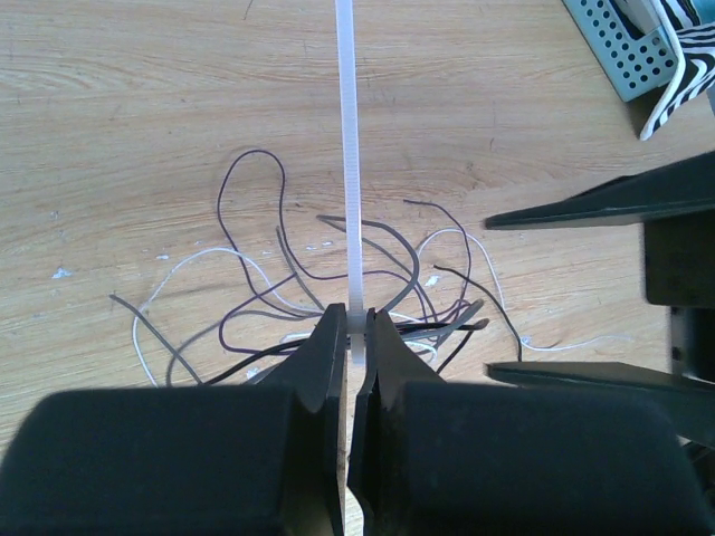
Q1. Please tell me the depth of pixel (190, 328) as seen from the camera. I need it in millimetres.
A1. 328mm

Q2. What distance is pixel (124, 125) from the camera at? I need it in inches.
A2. 13in

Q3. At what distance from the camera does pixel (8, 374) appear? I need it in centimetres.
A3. 28cm

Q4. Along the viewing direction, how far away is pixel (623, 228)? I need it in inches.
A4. 20in

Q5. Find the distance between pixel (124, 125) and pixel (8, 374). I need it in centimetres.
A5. 19cm

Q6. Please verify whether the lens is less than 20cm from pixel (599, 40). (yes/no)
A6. no

